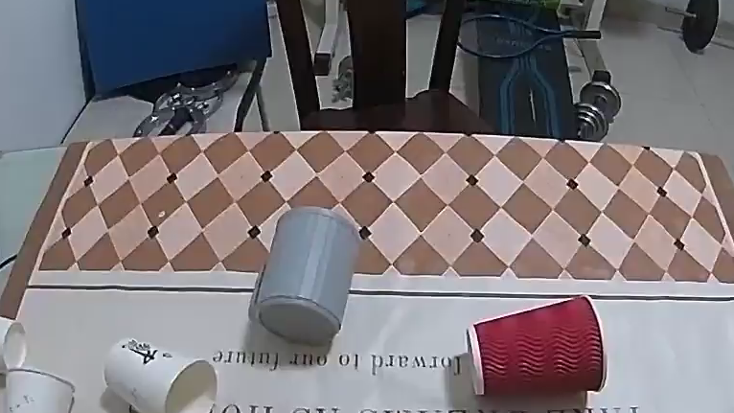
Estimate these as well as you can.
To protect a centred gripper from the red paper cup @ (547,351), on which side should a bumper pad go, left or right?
Right.
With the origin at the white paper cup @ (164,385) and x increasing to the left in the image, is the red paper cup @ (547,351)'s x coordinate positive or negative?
Negative.
